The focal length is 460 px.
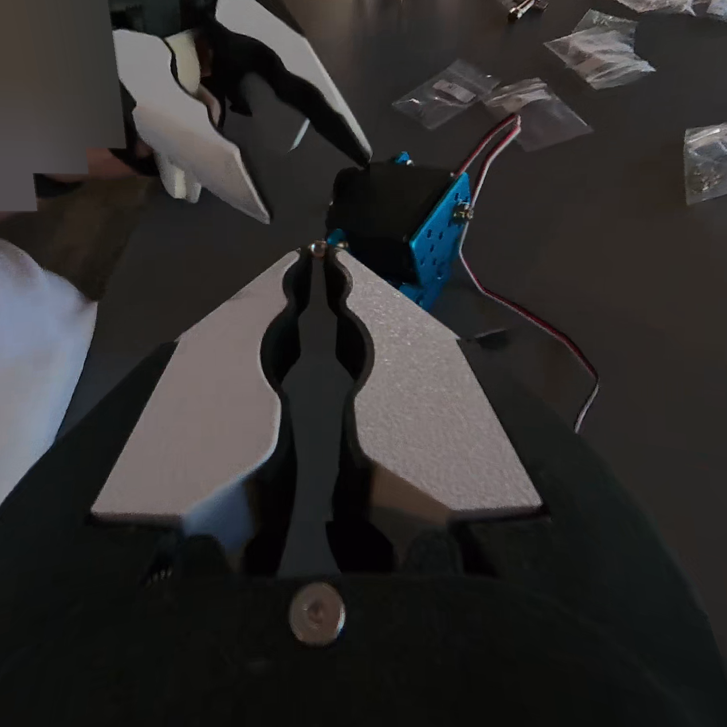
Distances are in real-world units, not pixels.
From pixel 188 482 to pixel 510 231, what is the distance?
211 mm

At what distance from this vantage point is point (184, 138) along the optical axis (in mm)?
154

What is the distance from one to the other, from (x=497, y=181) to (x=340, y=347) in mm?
185

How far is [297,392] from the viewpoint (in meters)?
0.203

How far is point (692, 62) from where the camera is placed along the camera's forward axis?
28.4cm

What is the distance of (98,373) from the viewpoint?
21.4 cm

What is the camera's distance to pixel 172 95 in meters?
0.155

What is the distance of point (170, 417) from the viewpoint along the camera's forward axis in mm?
78

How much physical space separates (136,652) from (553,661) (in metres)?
0.042

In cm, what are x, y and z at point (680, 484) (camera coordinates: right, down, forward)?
(10.8, 3.9, 17.7)

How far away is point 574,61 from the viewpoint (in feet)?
0.959

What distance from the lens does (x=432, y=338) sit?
0.098 meters

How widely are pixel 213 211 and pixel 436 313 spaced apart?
0.479 ft

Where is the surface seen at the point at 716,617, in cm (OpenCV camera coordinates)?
(10.4, 7.3, 16.1)

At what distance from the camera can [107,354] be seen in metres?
0.218

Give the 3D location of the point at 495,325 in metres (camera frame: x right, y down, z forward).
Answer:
(0.058, -0.019, 0.210)
